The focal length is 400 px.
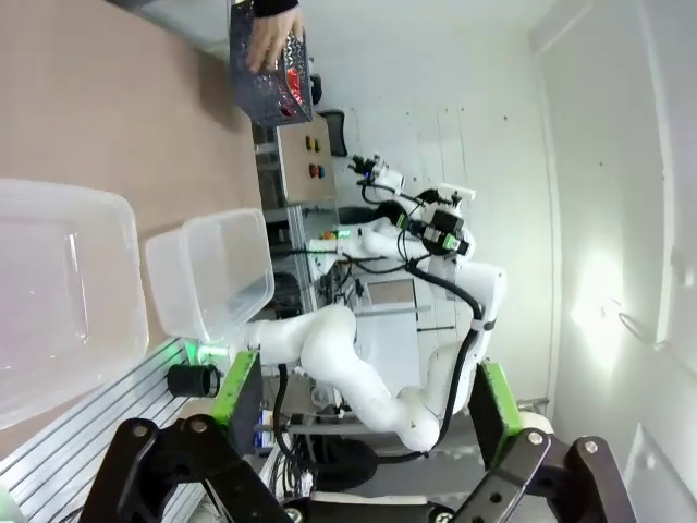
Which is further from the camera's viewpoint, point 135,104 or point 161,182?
point 161,182

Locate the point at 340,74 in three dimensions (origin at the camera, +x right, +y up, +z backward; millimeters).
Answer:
(-64, 1510, -2853)

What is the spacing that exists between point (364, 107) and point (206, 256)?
8.050 feet

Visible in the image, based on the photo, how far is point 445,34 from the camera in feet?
8.87

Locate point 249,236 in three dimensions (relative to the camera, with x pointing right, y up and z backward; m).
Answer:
(-0.260, 0.080, -1.019)

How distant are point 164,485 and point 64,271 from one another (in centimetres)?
46.8

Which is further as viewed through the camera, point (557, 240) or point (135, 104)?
point (557, 240)

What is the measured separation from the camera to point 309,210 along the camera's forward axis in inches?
80.18

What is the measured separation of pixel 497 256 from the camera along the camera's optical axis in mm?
3015

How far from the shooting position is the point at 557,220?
2.89 m

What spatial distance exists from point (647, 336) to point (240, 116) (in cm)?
226.5

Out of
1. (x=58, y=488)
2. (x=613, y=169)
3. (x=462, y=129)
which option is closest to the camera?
(x=58, y=488)

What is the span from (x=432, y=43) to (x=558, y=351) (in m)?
2.78

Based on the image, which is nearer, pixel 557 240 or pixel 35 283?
pixel 35 283

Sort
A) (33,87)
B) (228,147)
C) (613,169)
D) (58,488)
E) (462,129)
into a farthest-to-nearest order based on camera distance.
(462,129) → (613,169) → (228,147) → (58,488) → (33,87)

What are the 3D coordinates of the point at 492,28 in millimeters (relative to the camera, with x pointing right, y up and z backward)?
(1136, 1876, -2574)

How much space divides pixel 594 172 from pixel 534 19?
1.31m

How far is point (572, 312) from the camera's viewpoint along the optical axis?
276.3 centimetres

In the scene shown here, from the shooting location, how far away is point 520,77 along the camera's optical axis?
2.71m

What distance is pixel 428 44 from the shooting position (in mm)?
2726

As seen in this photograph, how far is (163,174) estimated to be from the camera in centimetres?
66.2

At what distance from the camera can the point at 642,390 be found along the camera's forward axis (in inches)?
70.16

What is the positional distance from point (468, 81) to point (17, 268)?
10.210 feet
